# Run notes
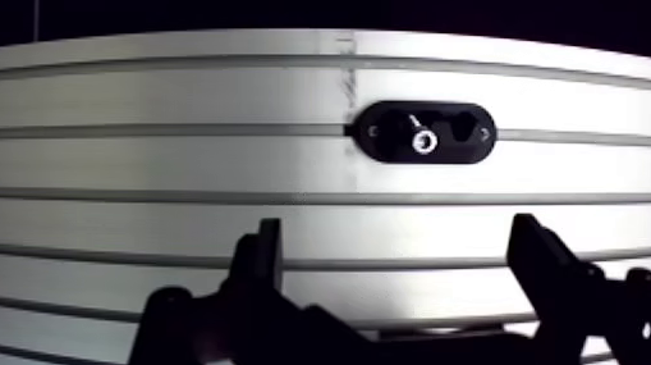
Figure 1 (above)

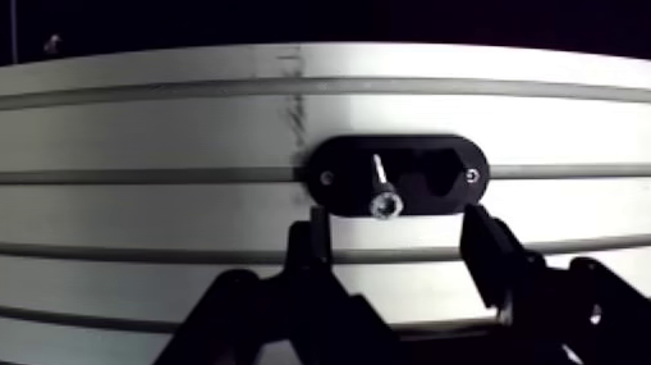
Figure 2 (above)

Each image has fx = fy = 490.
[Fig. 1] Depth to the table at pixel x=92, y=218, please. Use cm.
Approximately 35.5 cm
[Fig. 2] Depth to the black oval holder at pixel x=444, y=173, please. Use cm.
Approximately 27.0 cm
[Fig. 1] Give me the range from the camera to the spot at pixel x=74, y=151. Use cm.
Approximately 34.8 cm
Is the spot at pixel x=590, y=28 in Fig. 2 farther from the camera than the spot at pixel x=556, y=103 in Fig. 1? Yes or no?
No
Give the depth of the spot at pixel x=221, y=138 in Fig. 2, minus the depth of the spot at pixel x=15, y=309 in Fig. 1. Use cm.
-8.8 cm
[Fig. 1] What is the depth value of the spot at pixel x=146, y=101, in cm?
Approximately 34.6 cm
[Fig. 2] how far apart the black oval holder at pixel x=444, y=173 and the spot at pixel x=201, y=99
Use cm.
Approximately 14.3 cm
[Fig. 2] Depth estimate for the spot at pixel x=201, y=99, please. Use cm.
Approximately 26.9 cm
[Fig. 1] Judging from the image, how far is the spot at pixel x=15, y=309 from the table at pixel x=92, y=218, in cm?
Approximately 12.5 cm
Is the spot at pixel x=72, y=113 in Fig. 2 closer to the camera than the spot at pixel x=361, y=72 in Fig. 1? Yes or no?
Yes
